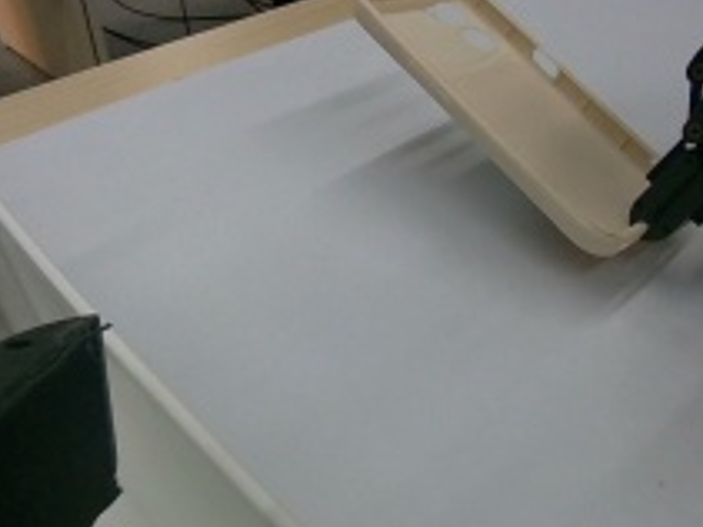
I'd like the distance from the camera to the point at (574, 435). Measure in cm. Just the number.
24.6

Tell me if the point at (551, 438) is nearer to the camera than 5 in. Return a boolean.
false

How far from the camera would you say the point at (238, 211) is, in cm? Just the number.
34.9

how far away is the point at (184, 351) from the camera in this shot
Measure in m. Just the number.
0.277

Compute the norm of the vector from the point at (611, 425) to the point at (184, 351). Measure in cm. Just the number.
15.9

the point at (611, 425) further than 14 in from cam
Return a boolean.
false

